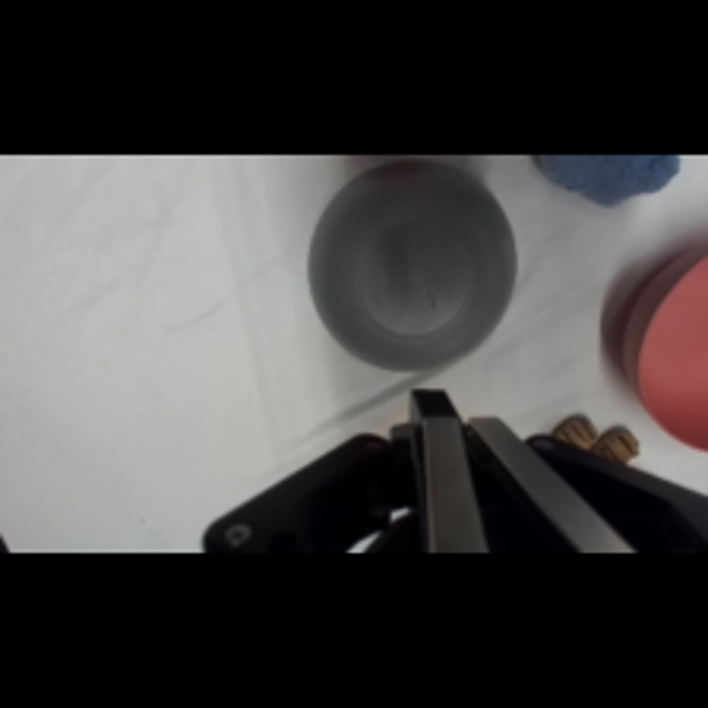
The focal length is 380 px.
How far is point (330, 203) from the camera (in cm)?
30.3
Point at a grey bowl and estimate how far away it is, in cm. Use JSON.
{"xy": [415, 260], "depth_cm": 26.5}
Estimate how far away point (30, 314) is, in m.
0.367
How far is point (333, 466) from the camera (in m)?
0.102
